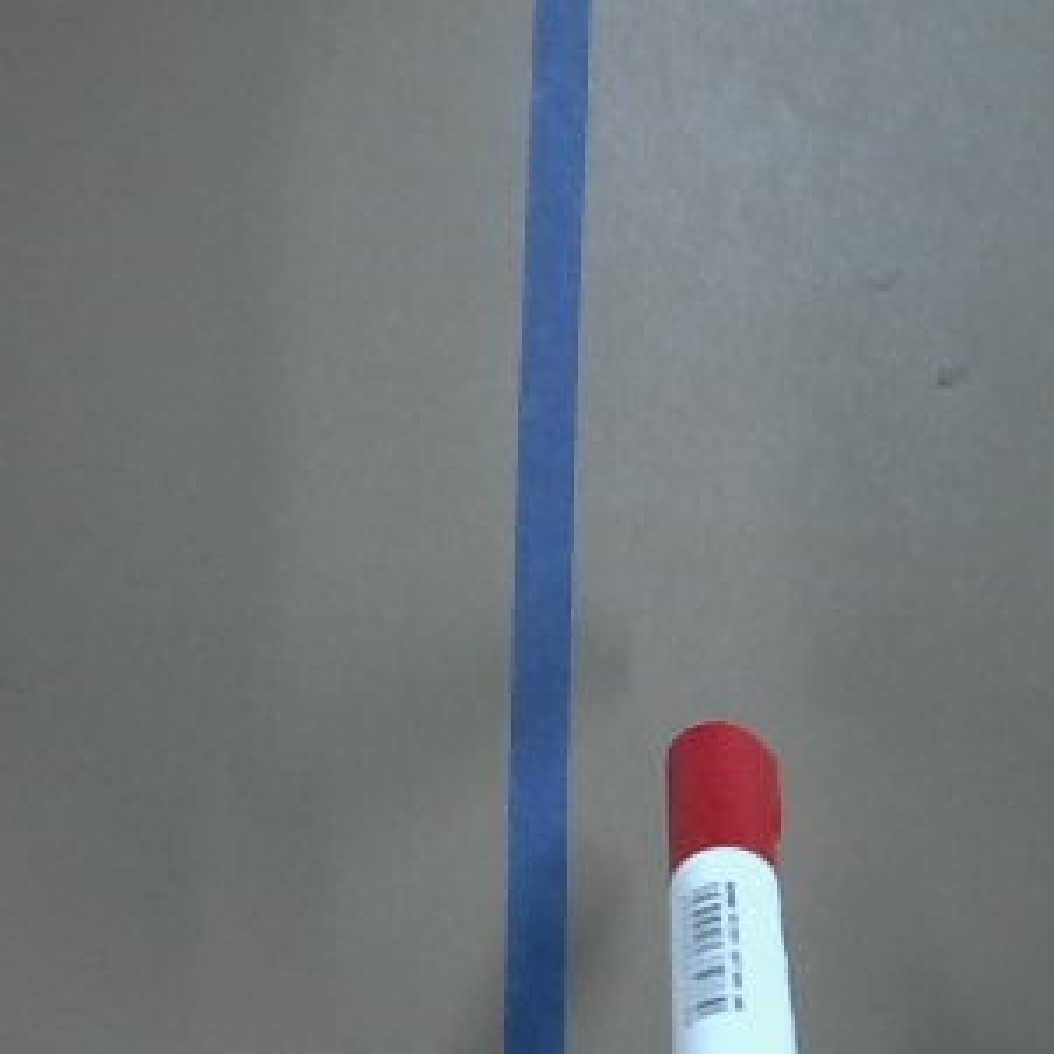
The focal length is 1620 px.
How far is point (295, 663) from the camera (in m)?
0.264
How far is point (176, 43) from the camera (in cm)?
27.1
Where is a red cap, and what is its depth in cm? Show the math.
Pixel: (726, 800)
Edges: (670, 794), (779, 794)
Size in the image = 779 - 670 = 109 px
True size ~ 1.5 cm
Distance = focal length * true size / size in the image = 1620 * 1.5 / 109 = 22.3 cm
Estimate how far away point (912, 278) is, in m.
0.301
